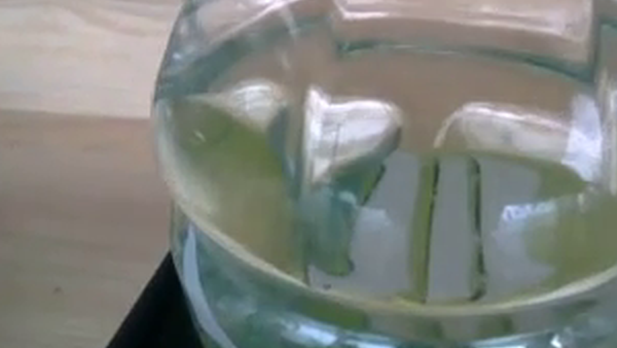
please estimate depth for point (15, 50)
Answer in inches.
approx. 21.1 in
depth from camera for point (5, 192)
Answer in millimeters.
approx. 457 mm
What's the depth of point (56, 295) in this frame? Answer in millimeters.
approx. 356 mm
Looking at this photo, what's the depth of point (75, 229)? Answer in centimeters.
approx. 41.0 cm
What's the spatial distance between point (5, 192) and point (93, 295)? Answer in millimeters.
approx. 146 mm
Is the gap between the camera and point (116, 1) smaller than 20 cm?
no
